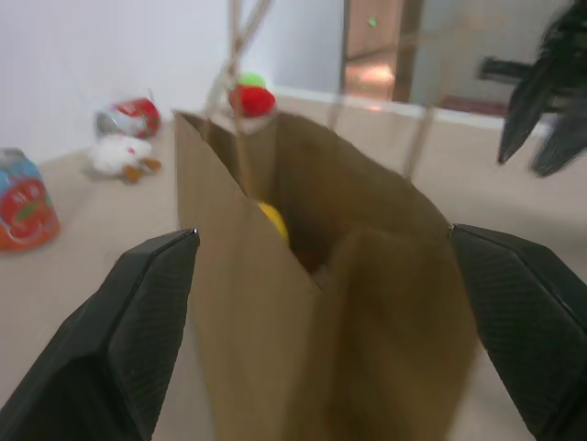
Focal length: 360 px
If the arm on the image's left takes whichever of the two is further left, which does it take, the toy at column 119, row 155 or the juice can at column 29, row 222?
the juice can
Knock the toy at column 119, row 155 into the juice can at column 29, row 222: which way does the juice can at column 29, row 222 go on camera, left or right?
left
